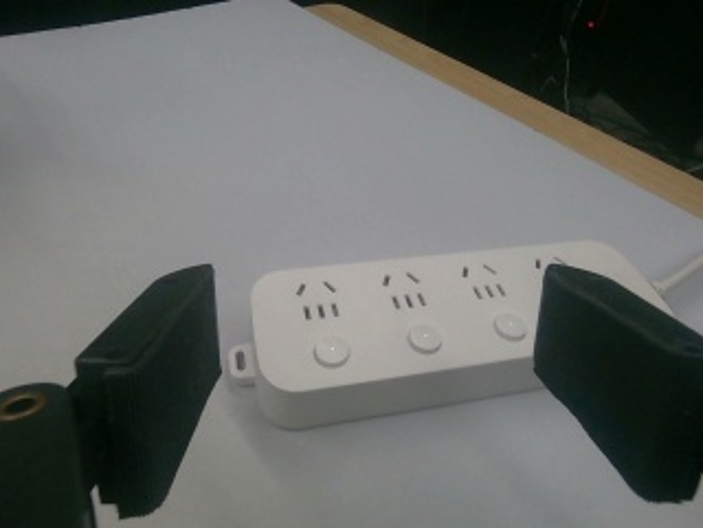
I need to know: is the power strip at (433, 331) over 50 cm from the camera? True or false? false
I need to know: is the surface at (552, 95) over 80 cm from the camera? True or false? true
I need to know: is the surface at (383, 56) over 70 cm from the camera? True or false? false
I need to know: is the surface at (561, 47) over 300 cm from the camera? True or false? false
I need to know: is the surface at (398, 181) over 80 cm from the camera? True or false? false
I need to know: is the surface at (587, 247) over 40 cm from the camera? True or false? false
